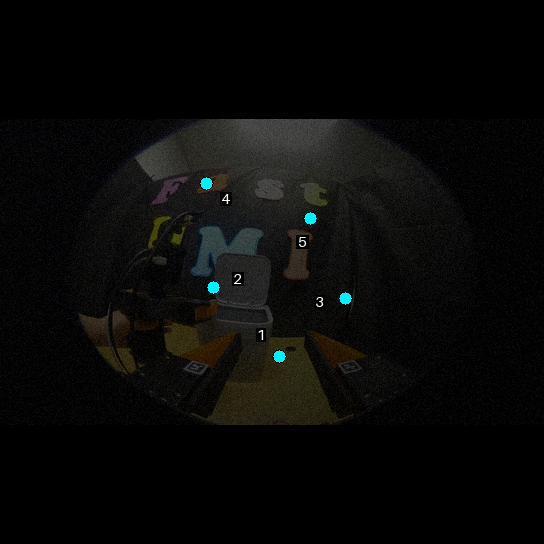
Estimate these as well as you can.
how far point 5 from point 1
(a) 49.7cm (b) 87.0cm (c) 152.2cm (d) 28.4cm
b
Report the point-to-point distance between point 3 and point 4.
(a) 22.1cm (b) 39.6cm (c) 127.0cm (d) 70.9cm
c
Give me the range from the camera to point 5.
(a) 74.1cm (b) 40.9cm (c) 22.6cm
a
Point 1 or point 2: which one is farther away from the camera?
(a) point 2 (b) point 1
a
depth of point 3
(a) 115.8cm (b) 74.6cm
b
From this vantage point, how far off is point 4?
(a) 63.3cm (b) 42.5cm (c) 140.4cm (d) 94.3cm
a
